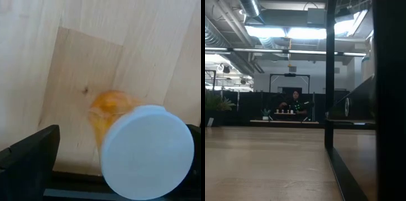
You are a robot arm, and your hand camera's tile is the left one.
offset from gripper axis to the orange medicine bottle at pixel (110, 111) - Left: 0.005 m, up: 0.008 m
gripper advance to level with the orange medicine bottle at pixel (110, 111) - 0.015 m
TCP lateral offset to the white cap at pixel (147, 150) - Right: 0.010 m
